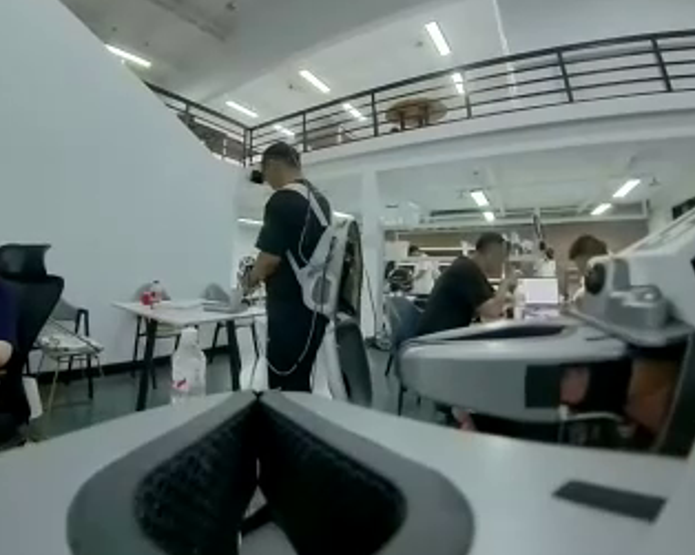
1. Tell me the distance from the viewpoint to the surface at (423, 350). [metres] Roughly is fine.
I'd estimate 0.18 m.
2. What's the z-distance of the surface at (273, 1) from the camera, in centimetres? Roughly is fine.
That's 479 cm.
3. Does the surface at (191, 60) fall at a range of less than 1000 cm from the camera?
Yes.
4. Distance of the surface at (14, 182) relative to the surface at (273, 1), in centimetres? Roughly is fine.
My estimate is 565 cm.
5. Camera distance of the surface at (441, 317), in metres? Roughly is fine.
I'd say 2.18 m.
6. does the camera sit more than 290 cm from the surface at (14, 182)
No.
